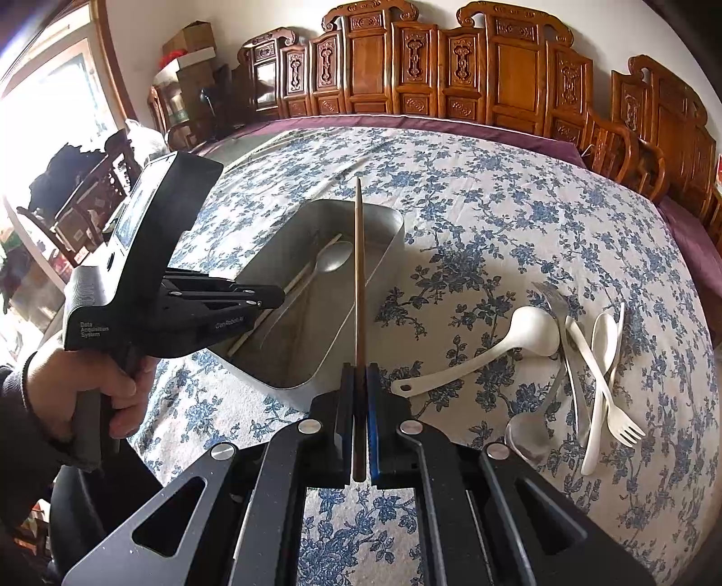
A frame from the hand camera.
Prompt: Depth to pixel x=172, y=157, please.
A: 10.1 cm
B: 24.7 cm
C: 38.7 cm
D: 15.8 cm
Response: A

Prompt: Say the depth of pixel x=300, y=124.
A: 56.0 cm
B: 526.5 cm
C: 249.4 cm
D: 118.2 cm
Response: D

Prompt: Can you tell me whether pixel x=272, y=301 or pixel x=196, y=214 is closer to the camera?
A: pixel x=196, y=214
B: pixel x=272, y=301
Response: A

Prompt: In three-dimensional space, how far apart are pixel x=272, y=301 and pixel x=430, y=107?
A: 12.0 cm
B: 125.3 cm
C: 26.2 cm
D: 57.3 cm
Response: B

Prompt: Estimate depth: pixel x=161, y=254.
A: 35.4 cm
B: 19.5 cm
C: 10.7 cm
Response: C

Prompt: Range to pixel x=340, y=89?
A: 195.4 cm
B: 340.3 cm
C: 112.2 cm
Response: C

Prompt: Along the viewing direction, how far away is pixel x=430, y=107?
A: 53.0 cm
B: 100.8 cm
Response: B

